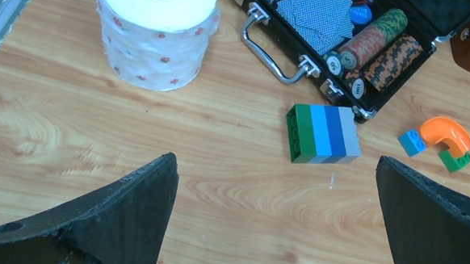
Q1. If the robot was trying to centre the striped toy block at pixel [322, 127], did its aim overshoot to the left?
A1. yes

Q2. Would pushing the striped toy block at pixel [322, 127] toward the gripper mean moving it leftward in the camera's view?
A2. yes

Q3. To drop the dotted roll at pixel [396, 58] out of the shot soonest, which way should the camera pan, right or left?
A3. left

